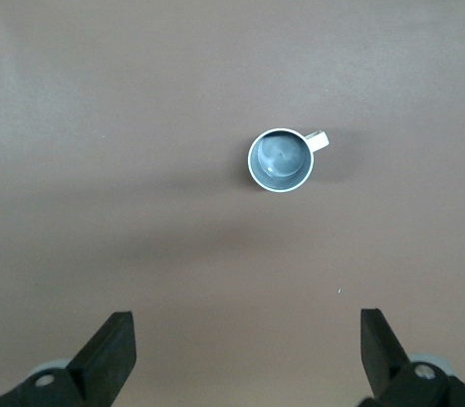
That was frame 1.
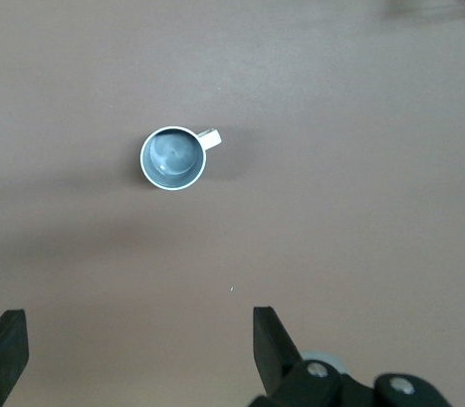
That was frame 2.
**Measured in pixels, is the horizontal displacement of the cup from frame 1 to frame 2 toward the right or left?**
left

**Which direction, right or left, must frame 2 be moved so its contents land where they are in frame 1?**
right

